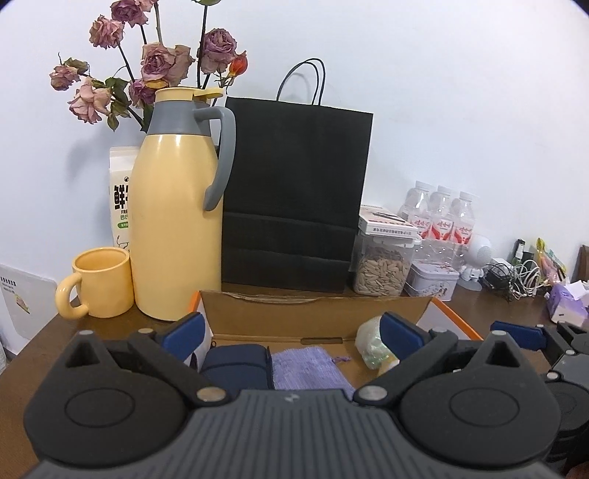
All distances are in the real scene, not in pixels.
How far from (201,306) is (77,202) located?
0.538 metres

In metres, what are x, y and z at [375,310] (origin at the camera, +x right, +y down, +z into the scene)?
(0.112, 0.087, 0.355)

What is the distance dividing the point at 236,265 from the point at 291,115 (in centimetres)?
28.0

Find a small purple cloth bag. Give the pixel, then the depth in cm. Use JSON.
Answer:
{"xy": [307, 368], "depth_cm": 27.6}

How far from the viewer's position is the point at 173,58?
29.3 centimetres

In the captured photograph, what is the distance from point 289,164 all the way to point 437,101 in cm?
39.8

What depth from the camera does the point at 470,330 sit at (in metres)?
0.280

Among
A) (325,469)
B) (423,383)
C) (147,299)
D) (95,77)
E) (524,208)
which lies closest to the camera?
(325,469)

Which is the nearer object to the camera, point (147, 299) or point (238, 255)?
point (147, 299)

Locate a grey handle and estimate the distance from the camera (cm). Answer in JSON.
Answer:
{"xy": [226, 156], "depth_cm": 29.3}

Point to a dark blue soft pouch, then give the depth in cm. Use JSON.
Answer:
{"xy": [235, 366], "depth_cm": 23.3}

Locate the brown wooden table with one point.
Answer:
(33,353)

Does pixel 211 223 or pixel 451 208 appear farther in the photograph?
pixel 451 208

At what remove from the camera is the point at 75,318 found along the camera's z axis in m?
0.286

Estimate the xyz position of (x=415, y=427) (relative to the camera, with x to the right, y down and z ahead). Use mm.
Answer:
(26, 38, 45)

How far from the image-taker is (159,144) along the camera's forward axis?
296mm

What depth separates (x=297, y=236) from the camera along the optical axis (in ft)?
1.572

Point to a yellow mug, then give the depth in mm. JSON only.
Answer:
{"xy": [101, 282], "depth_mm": 307}

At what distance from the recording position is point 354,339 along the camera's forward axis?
14.45 inches

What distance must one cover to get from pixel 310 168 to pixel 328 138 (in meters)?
0.060

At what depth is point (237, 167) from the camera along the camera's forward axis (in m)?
0.446

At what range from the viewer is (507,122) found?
51.7 centimetres
